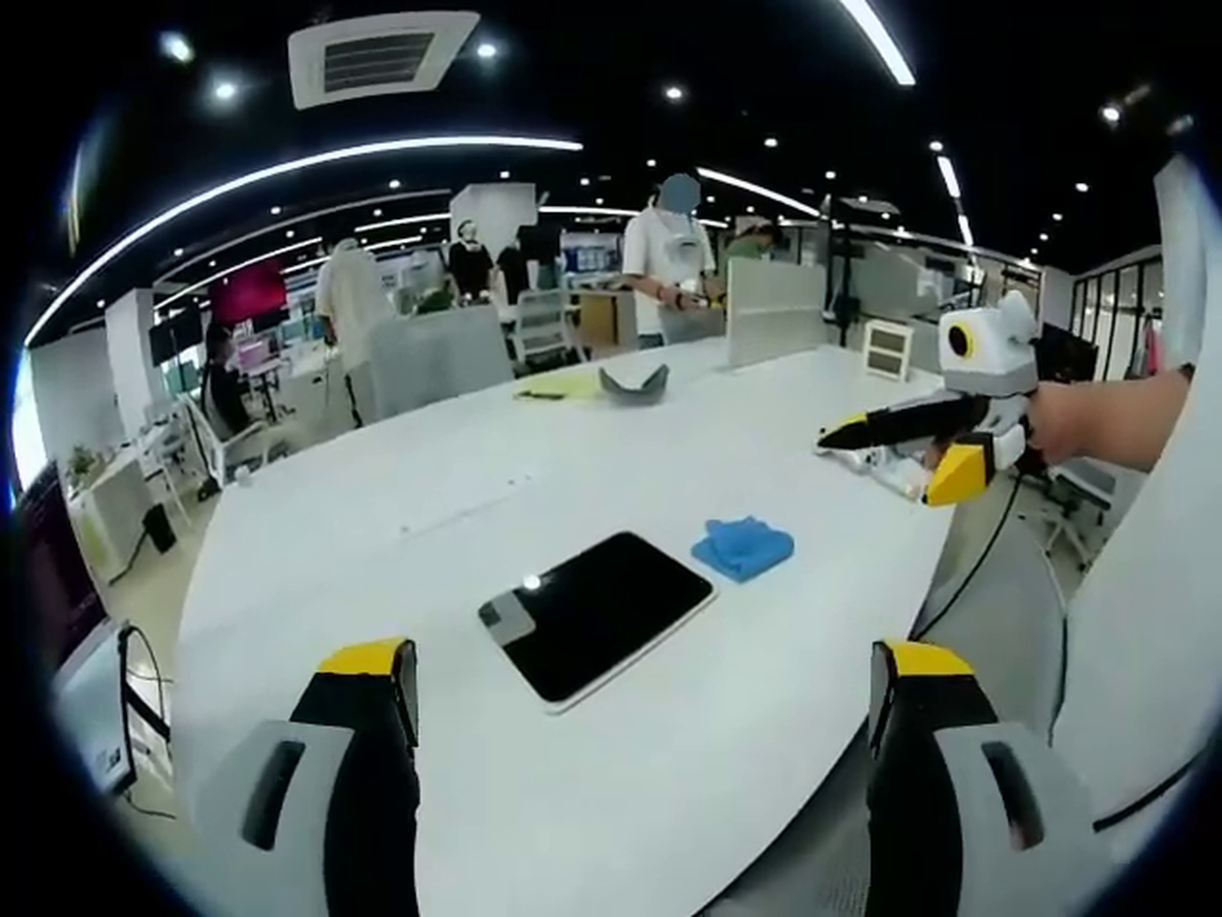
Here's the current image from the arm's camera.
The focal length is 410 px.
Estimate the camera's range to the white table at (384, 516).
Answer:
57.9cm
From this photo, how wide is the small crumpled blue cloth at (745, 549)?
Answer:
10.1cm
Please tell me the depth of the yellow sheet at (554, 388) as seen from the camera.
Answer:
112.3cm
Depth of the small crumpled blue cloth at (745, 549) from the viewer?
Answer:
48.8cm
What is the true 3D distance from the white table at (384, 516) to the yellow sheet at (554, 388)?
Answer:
65.2cm
